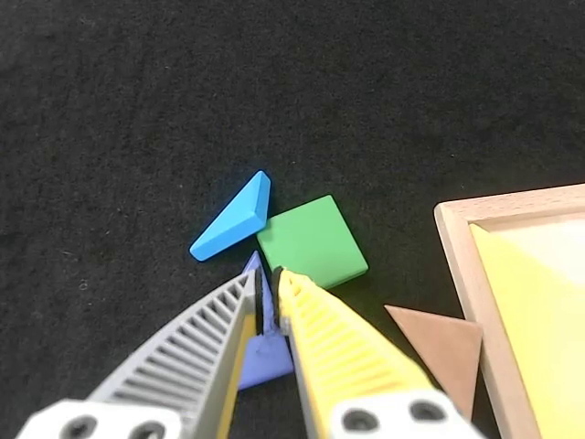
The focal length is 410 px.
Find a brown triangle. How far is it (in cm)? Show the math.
Pixel: (439, 347)
Opposite edges: (425, 364), (479, 326)
Size in pixels = √((479 - 425)² + (364 - 326)²) = 66 px
Real size ≈ 2.5 cm
Distance = focal length · real size / size in pixels = 410 · 2.5 / 66 = 15.5 cm
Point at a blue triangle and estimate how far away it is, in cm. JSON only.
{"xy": [234, 219], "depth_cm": 16.4}
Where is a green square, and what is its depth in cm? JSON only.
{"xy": [312, 240], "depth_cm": 16.8}
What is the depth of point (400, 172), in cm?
19.1
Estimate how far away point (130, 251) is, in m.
0.18
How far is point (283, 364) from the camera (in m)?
0.15
